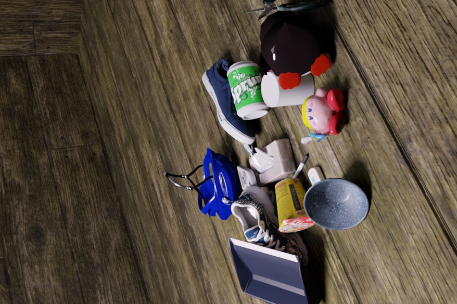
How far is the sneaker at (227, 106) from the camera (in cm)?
134.7
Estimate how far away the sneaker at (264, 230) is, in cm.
121.9
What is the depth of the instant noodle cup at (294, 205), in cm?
117.3
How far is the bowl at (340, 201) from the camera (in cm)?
102.1
